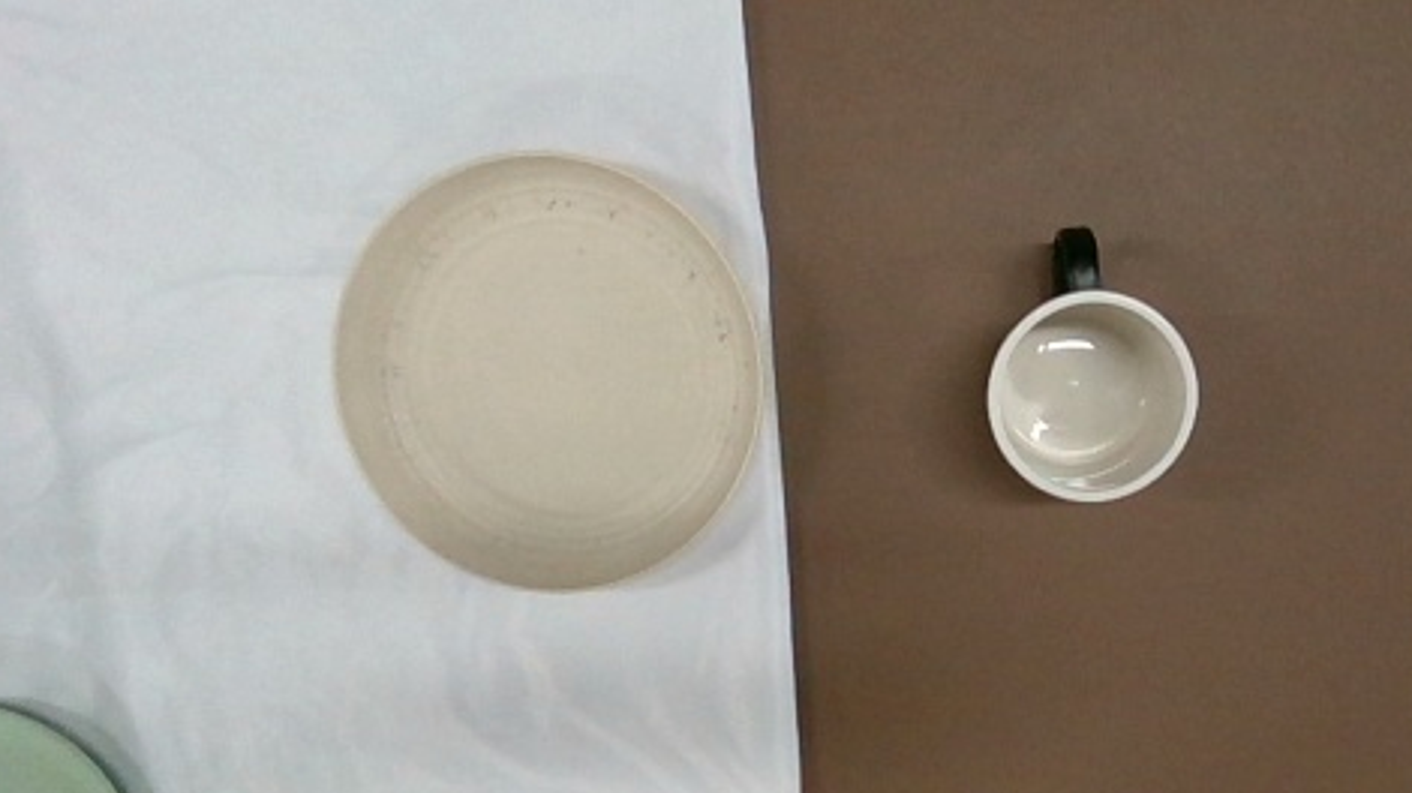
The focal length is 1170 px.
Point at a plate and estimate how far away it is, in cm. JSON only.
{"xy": [545, 346], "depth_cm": 58.8}
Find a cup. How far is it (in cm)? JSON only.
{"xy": [1092, 382], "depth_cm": 58.2}
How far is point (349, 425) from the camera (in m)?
0.578
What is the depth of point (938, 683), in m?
0.618
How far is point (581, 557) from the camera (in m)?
0.595
